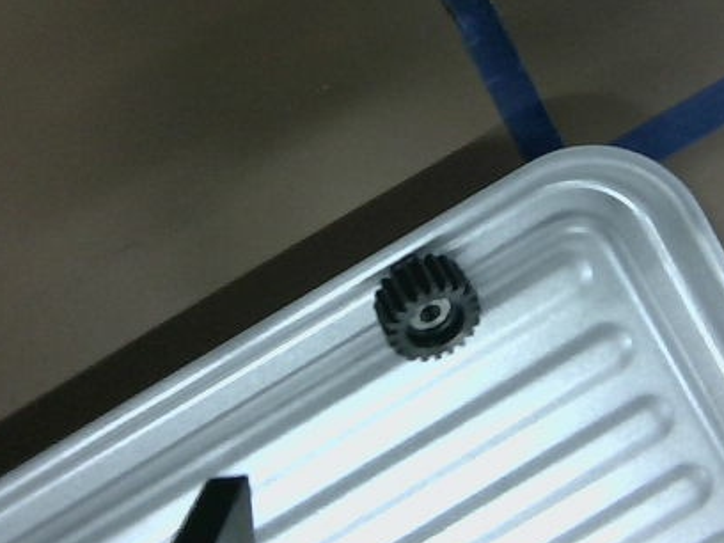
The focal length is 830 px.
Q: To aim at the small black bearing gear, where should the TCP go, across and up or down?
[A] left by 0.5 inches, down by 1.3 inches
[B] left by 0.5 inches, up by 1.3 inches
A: [B]
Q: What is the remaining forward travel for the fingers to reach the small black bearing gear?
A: 0.7 inches
